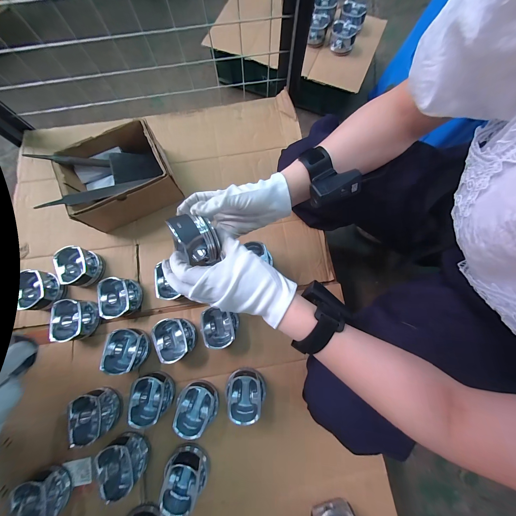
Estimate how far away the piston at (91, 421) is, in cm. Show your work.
Endpoints: (93, 390), (93, 443)
Actual size ≈ 9.5 cm
Apparent size = 443 − 390 = 53 px
Focal length ≈ 220 px
Distance from the camera = focal length × actual size ÷ apparent size = 220 × 9.5 ÷ 53 = 39.4 cm
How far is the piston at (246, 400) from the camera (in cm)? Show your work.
Endpoints: (245, 368), (245, 426)
Actual size ≈ 10.5 cm
Apparent size = 426 − 368 = 58 px
Distance from the camera = focal length × actual size ÷ apparent size = 220 × 10.5 ÷ 58 = 39.8 cm
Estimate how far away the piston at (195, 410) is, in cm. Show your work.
Endpoints: (195, 381), (195, 439)
Actual size ≈ 10.5 cm
Apparent size = 439 − 381 = 58 px
Distance from the camera = focal length × actual size ÷ apparent size = 220 × 10.5 ÷ 58 = 39.8 cm
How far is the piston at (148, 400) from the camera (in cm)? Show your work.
Endpoints: (150, 373), (150, 426)
Actual size ≈ 9.7 cm
Apparent size = 426 − 373 = 53 px
Distance from the camera = focal length × actual size ÷ apparent size = 220 × 9.7 ÷ 53 = 40.3 cm
